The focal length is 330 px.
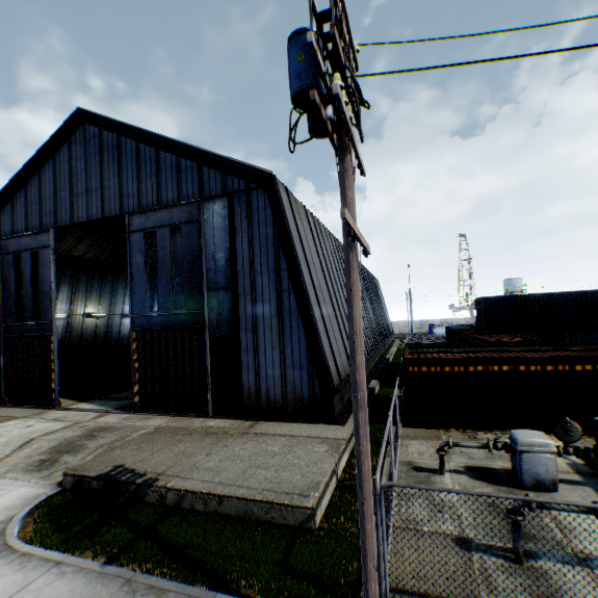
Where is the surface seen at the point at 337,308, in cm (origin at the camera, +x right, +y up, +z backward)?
(223, -57, -1936)

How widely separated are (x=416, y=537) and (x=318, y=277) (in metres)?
12.0

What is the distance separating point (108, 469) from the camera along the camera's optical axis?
1026 cm

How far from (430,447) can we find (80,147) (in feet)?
77.1

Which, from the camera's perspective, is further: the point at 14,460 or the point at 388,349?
the point at 388,349

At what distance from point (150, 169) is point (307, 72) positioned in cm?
1571

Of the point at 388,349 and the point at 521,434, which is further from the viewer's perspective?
the point at 388,349

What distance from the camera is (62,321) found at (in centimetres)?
2978

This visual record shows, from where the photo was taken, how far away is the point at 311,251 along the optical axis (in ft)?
57.4

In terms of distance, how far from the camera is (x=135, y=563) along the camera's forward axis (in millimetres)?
6983

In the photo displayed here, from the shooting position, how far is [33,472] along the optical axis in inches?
443

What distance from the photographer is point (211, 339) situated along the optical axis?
52.3ft

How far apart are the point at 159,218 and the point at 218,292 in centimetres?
512

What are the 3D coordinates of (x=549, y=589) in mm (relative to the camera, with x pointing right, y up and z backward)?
(4349, -5043, -5658)

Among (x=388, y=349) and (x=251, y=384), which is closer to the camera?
(x=251, y=384)

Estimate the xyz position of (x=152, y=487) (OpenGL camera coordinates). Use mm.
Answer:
(-4128, -5303, -9137)

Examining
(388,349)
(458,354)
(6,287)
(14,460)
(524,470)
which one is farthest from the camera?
(388,349)

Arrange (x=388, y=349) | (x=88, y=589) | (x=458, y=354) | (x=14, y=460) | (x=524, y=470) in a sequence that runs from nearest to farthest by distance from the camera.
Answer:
1. (x=88, y=589)
2. (x=524, y=470)
3. (x=14, y=460)
4. (x=458, y=354)
5. (x=388, y=349)

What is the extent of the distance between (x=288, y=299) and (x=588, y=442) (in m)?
12.3

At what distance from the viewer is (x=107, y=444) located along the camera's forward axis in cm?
1254

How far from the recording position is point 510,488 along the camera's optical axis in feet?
29.5

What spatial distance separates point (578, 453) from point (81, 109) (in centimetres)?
2649

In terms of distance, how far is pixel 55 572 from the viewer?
21.5ft
